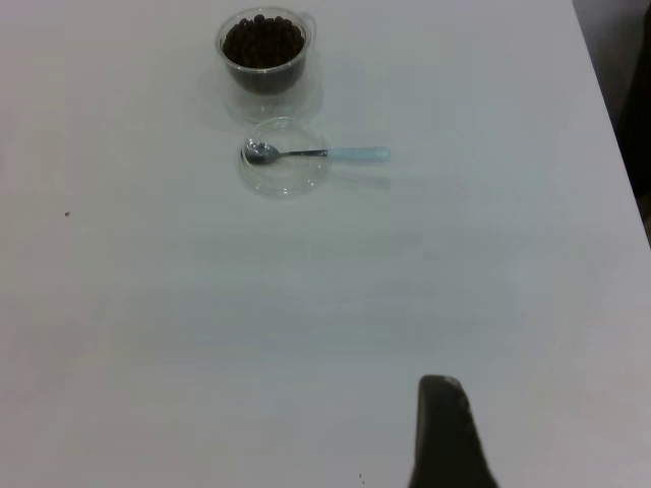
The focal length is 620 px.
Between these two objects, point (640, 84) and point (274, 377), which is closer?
point (274, 377)

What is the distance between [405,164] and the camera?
22.92 inches

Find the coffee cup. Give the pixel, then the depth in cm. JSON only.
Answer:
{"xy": [264, 53], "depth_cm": 57.4}

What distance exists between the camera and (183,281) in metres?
0.529

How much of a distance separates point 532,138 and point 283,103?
0.798ft

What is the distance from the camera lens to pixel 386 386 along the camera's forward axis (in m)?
0.476

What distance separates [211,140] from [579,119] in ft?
1.168

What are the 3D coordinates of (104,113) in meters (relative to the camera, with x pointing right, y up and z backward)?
(-0.218, 0.138, -0.631)

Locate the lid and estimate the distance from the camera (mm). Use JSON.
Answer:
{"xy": [288, 168], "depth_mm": 587}

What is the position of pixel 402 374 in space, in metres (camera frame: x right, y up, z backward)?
(0.064, -0.097, -0.480)

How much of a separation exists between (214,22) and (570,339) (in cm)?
49.5

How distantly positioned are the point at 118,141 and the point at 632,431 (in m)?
0.511

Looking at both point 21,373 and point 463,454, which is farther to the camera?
point 21,373

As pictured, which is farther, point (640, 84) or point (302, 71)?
point (640, 84)

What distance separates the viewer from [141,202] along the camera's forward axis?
57.2 cm

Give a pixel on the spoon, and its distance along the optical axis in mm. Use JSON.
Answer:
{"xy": [326, 154], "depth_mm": 592}

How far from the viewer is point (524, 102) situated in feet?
2.015

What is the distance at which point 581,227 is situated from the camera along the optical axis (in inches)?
21.21

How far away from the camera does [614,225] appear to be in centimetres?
53.8

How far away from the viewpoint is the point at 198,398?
47.7 centimetres
